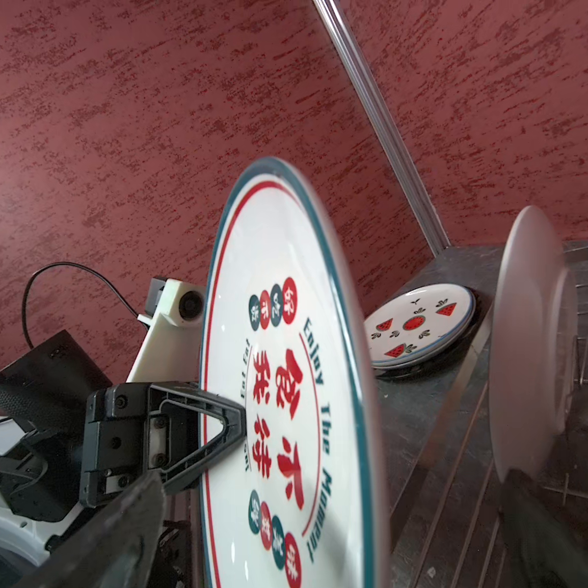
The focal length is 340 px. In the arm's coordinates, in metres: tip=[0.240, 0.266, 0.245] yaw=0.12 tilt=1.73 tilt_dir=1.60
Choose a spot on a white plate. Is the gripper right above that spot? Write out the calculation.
White plate: pixel (534, 306)
Where the gripper would land: (333, 508)
Error right in the picture: about 0.116 m
Error up in the picture: about 0.120 m
Picture right, in the arm's axes = (cos(yaw), sin(yaw)) = (cos(0.12), sin(0.12)) = (0.993, 0.120)
Picture up, in the arm's axes = (-sin(yaw), cos(yaw)) = (-0.120, 0.993)
Move = error right * picture right + error up * picture up = 0.116 * (0.993, 0.120) + 0.120 * (-0.120, 0.993) = (0.101, 0.133) m
Target = tip + move = (0.240, 0.266) + (0.101, 0.133) = (0.341, 0.399) m
Length of the move = sqrt(0.101^2 + 0.133^2) = 0.167 m
Lined up (within 0.02 m)? 0.167 >= 0.02, so no
